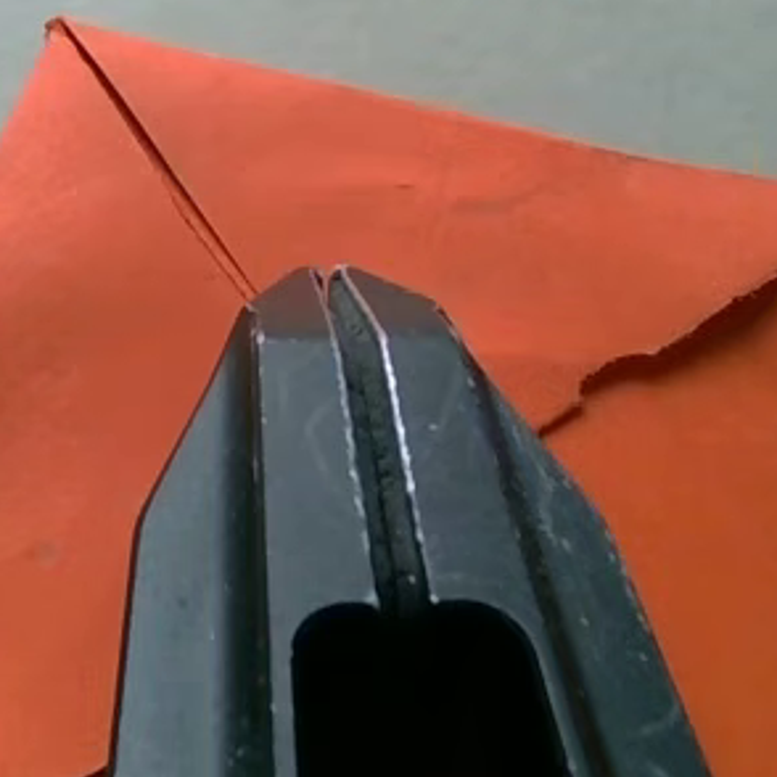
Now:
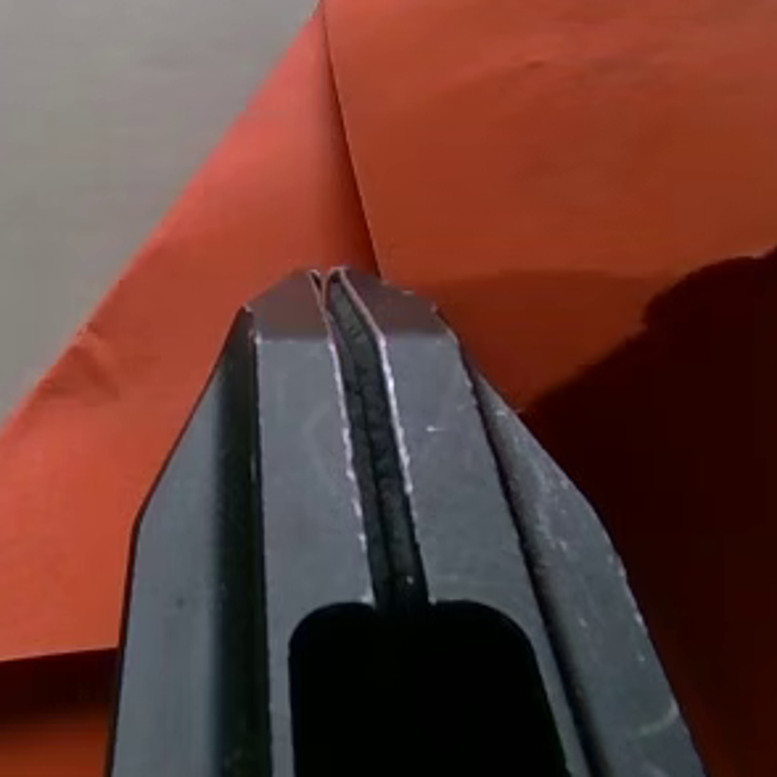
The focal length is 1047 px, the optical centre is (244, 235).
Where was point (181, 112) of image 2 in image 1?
out of view
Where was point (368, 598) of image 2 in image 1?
on the gripper
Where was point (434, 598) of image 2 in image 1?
on the gripper
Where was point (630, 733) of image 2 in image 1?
on the gripper
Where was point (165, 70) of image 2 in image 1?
out of view
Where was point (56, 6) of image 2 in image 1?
out of view
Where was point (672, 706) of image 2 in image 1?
on the gripper
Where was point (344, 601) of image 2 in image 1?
on the gripper
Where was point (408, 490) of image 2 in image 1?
on the gripper
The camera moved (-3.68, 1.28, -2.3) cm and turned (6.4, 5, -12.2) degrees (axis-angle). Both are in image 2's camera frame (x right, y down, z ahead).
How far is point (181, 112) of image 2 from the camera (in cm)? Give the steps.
In image 1: out of view, so can't triangulate
Depth ≈ 13.4 cm
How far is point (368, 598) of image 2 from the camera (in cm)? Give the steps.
In image 1: it moves with the camera, so can't triangulate
Depth ≈ 5.8 cm
